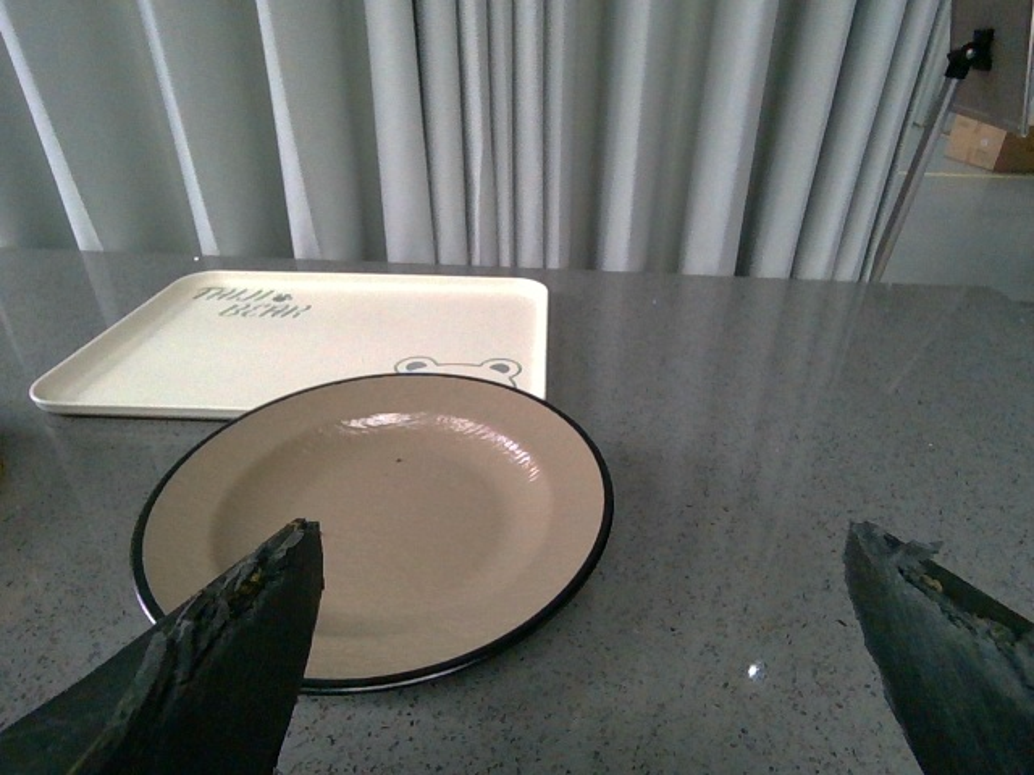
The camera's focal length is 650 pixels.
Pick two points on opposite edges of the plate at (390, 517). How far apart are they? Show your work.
True size: about 20.9 cm
Opposite edges: (134, 580), (610, 485)
Size in the image = sqrt((610 - 134)^2 + (580 - 485)^2) = 485 px
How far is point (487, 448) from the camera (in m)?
0.365
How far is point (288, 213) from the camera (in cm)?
74.2
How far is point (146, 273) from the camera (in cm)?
67.4
